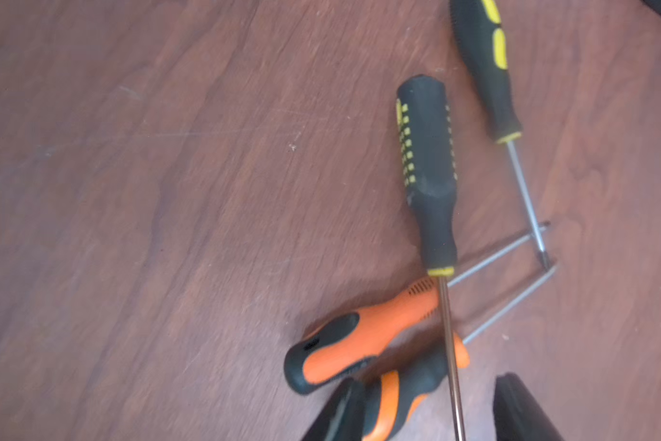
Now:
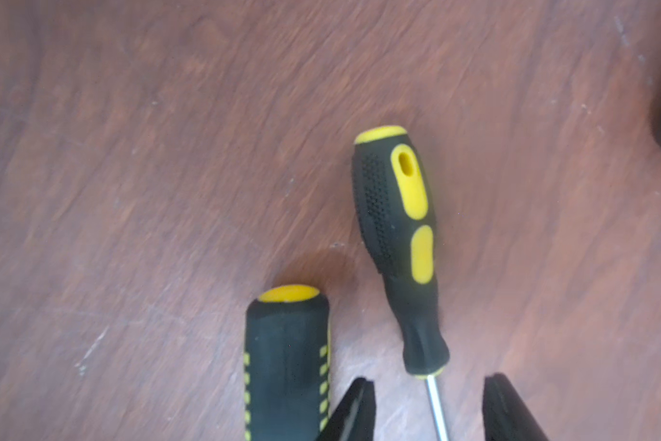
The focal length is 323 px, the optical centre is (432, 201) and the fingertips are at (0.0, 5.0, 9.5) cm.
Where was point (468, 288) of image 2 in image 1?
[527, 99]
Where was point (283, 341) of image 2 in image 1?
[426, 92]
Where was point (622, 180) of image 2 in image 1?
[621, 25]
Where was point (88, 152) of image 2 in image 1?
[293, 14]
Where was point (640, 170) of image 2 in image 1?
[633, 19]
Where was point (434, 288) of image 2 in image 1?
[508, 79]
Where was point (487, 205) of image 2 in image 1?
[531, 43]
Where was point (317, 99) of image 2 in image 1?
out of view
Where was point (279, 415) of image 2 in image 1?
[428, 137]
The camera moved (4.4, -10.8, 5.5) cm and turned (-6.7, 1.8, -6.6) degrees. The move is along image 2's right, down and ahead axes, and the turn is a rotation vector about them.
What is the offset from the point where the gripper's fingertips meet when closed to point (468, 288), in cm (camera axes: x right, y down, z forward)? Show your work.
Match in image 1: (527, 99)
Lens distortion: small
With the camera's turn undone = (527, 99) rotated by (6.7, -1.8, 6.6) degrees = (534, 69)
Parallax in y = 69 - 288 = -219 px
Pixels from centre = 69 - 201 = -132 px
Depth = (focal length × move down - pixels from centre × move ahead) / parallax = (323 × (-10.8) - (-132) × 5.5) / (-219) = (-3488.4 - (-726)) / (-219) = -2762.4 / (-219) = 12.6 cm
Right of the camera ≈ 1.4 cm
Down from the camera ≈ 3.2 cm
From the fingertips = (right, down, depth) - fingertips = (1.4, 3.2, 12.6) - (0.0, 5.0, 9.5) = (1.4, -1.8, 3.1) cm
Between the fingers? no
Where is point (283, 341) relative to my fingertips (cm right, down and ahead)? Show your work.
Match in image 1: (426, 92)
Lens distortion: small
With the camera's turn undone = (426, 92) rotated by (6.7, -1.8, 6.6) degrees = (431, 47)
Parallax in y = 47 - 341 = -294 px
Pixels from centre = 47 - 201 = -154 px
Depth = (focal length × move down - pixels from centre × move ahead) / parallax = (323 × (-10.8) - (-154) × 5.5) / (-294) = (-3488.4 - (-847)) / (-294) = -2641.4 / (-294) = 9.0 cm
Right of the camera ≈ -4.1 cm
Down from the camera ≈ 3.6 cm
From the fingertips = (right, down, depth) - fingertips = (-4.1, 3.6, 9.0) - (0.0, 5.0, 9.5) = (-4.1, -1.4, -0.5) cm
Between the fingers? maybe
